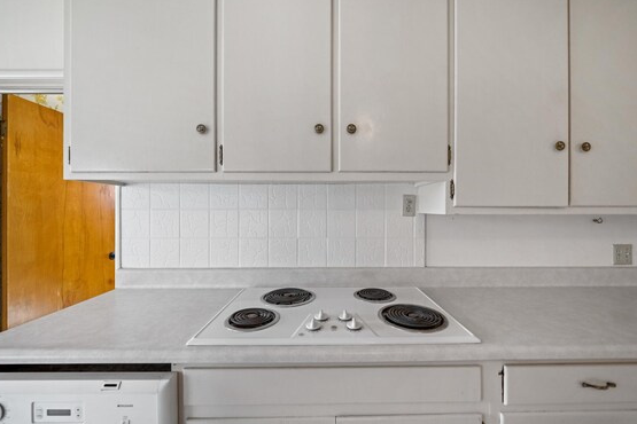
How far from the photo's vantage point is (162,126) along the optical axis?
45.8 inches

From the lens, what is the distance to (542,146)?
1115 mm

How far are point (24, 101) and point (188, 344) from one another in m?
1.99

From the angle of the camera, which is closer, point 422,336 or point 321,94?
point 422,336

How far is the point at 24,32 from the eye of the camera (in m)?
1.50

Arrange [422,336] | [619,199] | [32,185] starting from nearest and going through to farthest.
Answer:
[422,336] → [619,199] → [32,185]

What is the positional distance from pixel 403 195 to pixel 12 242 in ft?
7.24

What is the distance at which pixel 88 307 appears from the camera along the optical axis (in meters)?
1.23

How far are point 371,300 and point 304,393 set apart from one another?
470 mm

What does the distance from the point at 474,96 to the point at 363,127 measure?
452mm

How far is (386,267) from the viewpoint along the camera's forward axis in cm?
144

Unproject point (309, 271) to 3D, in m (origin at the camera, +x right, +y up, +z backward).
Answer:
(-0.04, -0.29, -1.43)

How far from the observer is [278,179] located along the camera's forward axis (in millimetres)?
1146

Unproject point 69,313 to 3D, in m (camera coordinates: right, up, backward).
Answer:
(-0.94, -0.39, -1.17)

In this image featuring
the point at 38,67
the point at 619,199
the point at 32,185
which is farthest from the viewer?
the point at 32,185

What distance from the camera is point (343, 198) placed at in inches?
57.9

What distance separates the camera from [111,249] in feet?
8.09

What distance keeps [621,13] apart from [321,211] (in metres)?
1.45

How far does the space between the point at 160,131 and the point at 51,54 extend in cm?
86

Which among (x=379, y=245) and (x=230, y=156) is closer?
(x=230, y=156)

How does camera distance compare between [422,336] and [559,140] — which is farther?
[559,140]

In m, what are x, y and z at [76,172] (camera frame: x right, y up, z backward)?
(-0.92, 0.15, -1.19)

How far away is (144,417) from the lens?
0.81 m
